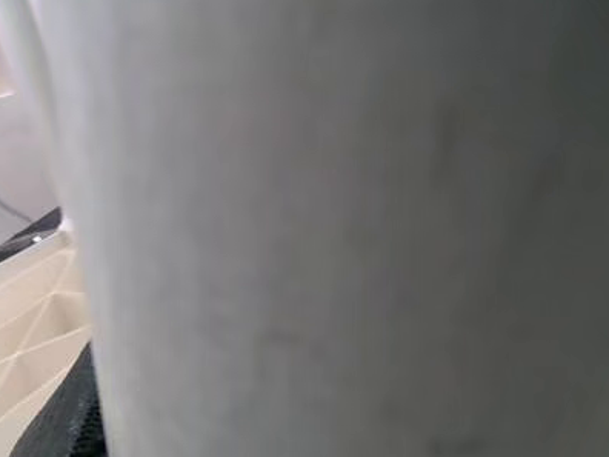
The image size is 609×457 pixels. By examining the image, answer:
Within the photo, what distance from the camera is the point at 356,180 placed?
0.04 metres

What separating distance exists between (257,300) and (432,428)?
1.7 cm

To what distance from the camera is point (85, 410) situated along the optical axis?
7.1cm

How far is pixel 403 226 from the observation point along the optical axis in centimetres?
4.5

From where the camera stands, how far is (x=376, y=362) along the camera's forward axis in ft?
0.16

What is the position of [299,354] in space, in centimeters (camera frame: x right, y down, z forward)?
(0.0, 1.0, 4.8)

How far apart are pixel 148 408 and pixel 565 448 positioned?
0.04 metres

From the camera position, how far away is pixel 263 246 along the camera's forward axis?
46mm

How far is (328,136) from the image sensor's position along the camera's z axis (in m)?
0.04

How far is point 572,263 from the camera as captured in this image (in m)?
0.05

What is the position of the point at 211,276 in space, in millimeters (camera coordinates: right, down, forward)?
(-7, 4, 48)

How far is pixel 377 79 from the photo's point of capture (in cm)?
4.2

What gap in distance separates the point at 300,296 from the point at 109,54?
2.3cm

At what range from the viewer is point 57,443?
0.07 m

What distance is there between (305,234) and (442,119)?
1.2 centimetres

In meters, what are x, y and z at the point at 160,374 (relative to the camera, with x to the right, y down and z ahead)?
(-0.013, 0.013, 0.054)
